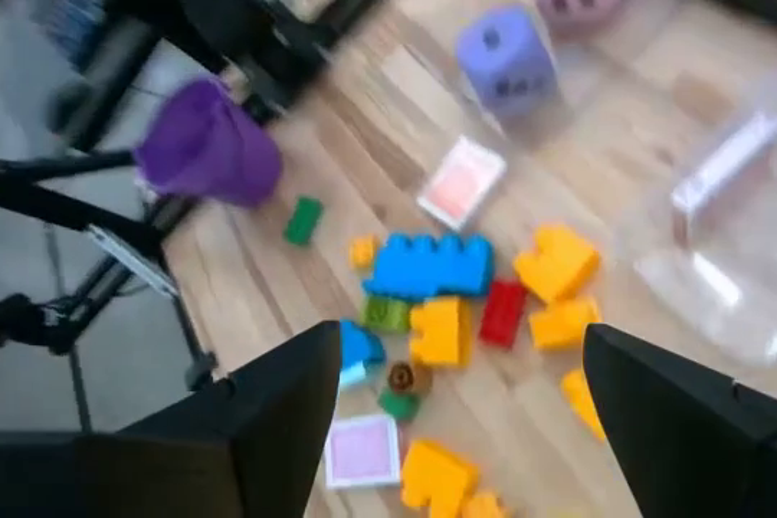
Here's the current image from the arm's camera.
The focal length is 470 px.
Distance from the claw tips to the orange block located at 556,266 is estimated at 13.4 inches.
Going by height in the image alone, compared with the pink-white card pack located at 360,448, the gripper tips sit higher.
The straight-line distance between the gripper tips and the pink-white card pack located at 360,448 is 16.5 inches.
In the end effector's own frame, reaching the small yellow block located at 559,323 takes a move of 4.3 inches right, 5.5 inches down and 10.7 inches forward.
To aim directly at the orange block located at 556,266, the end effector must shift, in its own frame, down.
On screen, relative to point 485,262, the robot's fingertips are lower.
